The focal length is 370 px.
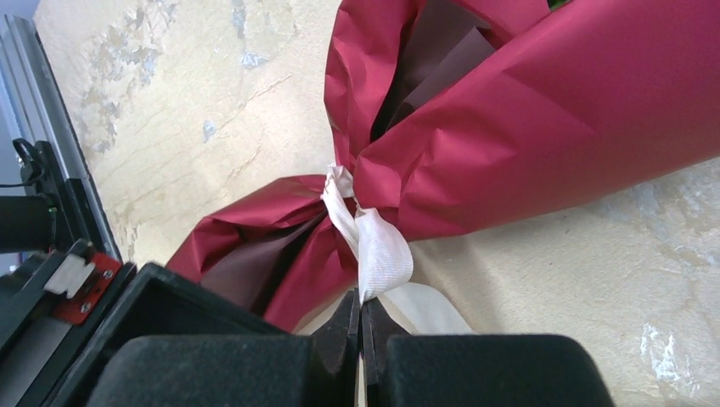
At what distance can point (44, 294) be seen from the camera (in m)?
0.09

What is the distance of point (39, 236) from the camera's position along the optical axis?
0.40 metres

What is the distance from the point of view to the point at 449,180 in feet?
0.44

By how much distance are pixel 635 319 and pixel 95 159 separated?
49.6cm

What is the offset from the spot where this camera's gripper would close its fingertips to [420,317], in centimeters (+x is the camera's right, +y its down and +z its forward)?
(3.3, 2.7, 6.5)

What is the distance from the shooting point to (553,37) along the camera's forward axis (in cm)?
10.2

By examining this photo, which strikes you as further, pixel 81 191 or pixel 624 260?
pixel 81 191

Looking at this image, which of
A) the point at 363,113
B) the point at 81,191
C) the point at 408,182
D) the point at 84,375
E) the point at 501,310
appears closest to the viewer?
the point at 84,375

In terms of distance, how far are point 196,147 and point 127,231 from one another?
0.14 meters

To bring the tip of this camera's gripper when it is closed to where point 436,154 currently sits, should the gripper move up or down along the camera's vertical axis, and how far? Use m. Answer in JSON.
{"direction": "up", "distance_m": 0.055}

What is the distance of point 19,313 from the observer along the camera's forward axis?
8.5cm

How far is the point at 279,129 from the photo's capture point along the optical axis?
270 millimetres

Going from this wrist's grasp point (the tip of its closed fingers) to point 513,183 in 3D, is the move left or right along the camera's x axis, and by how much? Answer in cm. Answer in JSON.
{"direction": "right", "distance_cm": 5.3}

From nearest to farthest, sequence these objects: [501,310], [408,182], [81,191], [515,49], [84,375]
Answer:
1. [84,375]
2. [515,49]
3. [408,182]
4. [501,310]
5. [81,191]

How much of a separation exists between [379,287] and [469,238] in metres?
0.08

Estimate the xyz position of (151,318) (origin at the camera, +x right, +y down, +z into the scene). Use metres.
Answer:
(-0.061, 0.031, 0.103)

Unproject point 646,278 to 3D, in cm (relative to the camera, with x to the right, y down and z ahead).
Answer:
(12.7, 3.2, 16.5)

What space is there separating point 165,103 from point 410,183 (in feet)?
0.96

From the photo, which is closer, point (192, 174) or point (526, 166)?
point (526, 166)

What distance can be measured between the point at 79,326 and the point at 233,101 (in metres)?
0.23

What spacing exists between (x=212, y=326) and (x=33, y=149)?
50.7 centimetres

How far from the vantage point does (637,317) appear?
16.7 cm

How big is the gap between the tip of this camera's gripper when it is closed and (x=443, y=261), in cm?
8.0

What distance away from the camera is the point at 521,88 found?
0.364ft

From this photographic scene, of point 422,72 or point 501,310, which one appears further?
point 501,310

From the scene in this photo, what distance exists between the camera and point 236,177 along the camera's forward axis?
29.3cm

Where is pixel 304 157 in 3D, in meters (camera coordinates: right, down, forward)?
(-0.044, -0.035, 0.259)
